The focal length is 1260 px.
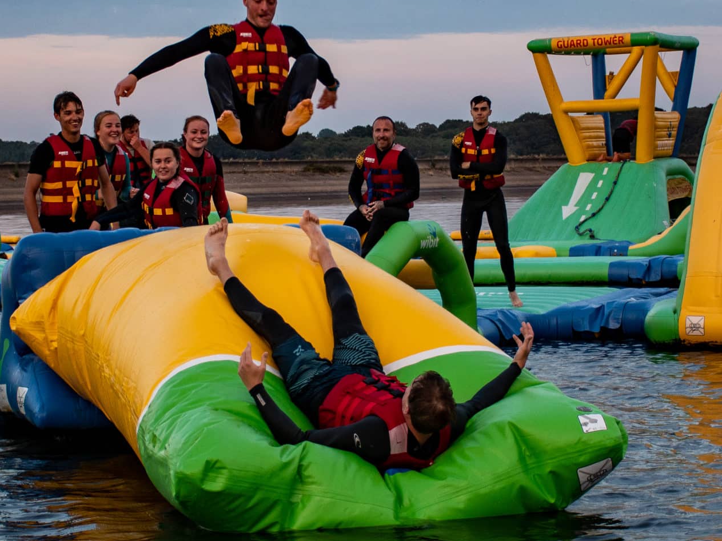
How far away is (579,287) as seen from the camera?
1205cm

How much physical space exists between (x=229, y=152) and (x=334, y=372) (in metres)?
45.2

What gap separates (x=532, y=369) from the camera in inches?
310

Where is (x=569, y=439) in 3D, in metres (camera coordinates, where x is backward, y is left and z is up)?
(-4.41, -0.73, -0.59)

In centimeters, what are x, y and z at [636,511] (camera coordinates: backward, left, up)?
(-456, -99, -87)

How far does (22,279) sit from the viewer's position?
6.48 metres

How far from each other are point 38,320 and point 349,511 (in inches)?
90.6

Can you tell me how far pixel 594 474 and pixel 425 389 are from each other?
2.44 ft

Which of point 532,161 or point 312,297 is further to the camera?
point 532,161

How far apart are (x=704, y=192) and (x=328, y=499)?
17.1 ft

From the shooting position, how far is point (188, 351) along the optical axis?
15.4ft

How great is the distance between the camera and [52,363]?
594cm

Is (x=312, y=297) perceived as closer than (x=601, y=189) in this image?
Yes

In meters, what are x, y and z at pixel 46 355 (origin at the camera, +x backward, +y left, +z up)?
(-5.93, 1.48, -0.40)

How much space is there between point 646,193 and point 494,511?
11.5 meters

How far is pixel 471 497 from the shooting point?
4.32 metres

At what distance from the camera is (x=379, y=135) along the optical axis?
30.2 ft

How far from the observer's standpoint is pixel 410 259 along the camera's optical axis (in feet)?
28.1

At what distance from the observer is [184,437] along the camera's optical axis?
419 centimetres

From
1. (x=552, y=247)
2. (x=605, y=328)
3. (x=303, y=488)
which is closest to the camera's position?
(x=303, y=488)

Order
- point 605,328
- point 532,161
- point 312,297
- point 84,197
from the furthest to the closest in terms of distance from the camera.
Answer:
point 532,161 > point 605,328 > point 84,197 > point 312,297

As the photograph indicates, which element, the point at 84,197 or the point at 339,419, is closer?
the point at 339,419

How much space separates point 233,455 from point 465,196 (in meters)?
6.01
